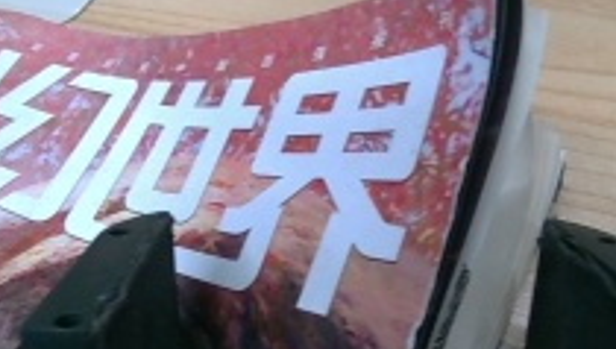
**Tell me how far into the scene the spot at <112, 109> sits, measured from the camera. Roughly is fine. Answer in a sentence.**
The camera depth at the spot at <112, 109> is 16 cm.

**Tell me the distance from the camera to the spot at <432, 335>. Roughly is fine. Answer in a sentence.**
The spot at <432, 335> lies at roughly 10 cm from the camera.

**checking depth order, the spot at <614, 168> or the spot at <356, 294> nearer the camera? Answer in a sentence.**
Of the spot at <614, 168> and the spot at <356, 294>, the one in front from the camera's view is the spot at <356, 294>.

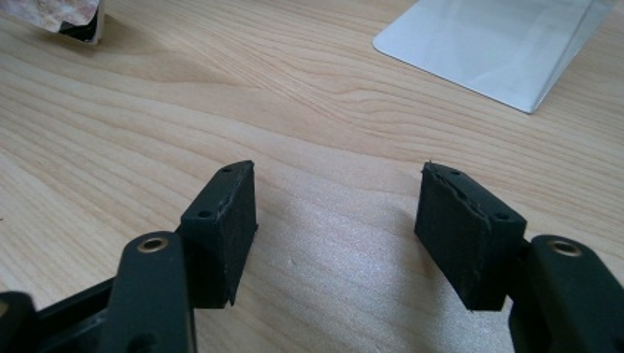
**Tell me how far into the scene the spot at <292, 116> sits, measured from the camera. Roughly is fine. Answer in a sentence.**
The camera depth at the spot at <292, 116> is 14 cm.

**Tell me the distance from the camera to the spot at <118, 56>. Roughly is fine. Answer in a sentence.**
The spot at <118, 56> lies at roughly 16 cm from the camera.

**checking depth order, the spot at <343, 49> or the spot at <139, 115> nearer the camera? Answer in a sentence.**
Of the spot at <343, 49> and the spot at <139, 115>, the one in front from the camera's view is the spot at <139, 115>.

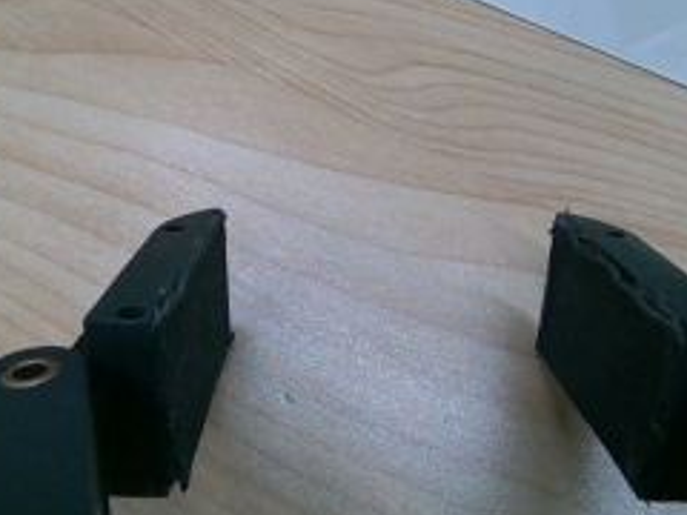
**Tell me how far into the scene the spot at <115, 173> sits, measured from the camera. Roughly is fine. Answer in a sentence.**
The camera depth at the spot at <115, 173> is 13 cm.

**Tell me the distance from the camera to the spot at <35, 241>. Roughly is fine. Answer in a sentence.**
The spot at <35, 241> lies at roughly 12 cm from the camera.

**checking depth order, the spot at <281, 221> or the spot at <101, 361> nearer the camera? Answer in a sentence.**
Of the spot at <281, 221> and the spot at <101, 361>, the one in front from the camera's view is the spot at <101, 361>.

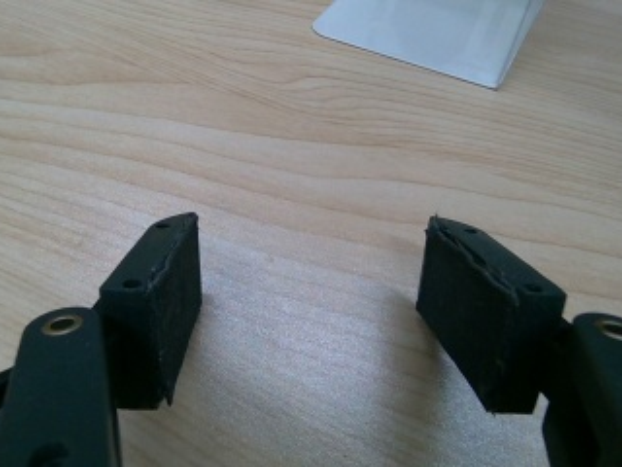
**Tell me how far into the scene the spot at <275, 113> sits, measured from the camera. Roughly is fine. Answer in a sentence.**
The camera depth at the spot at <275, 113> is 15 cm.

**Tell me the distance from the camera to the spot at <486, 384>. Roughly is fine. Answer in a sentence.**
The spot at <486, 384> lies at roughly 8 cm from the camera.

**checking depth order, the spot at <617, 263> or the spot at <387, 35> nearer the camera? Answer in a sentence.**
Of the spot at <617, 263> and the spot at <387, 35>, the one in front from the camera's view is the spot at <617, 263>.

